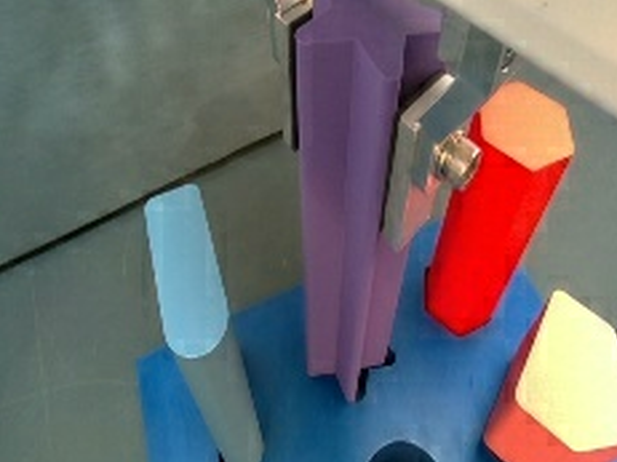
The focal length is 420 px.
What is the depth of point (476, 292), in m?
0.214
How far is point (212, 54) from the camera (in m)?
0.348
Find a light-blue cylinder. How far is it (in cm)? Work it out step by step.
Location: (201, 313)
Edges: (166, 343), (233, 326)
Apparent size = √((233 − 166)² + (343 − 326)²) = 69 px
Real size ≈ 2.0 cm
Depth = focal length × real size ÷ apparent size = 420 × 2.0 ÷ 69 = 12.2 cm
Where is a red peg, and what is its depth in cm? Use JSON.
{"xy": [487, 222], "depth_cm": 18.4}
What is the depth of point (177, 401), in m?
0.221
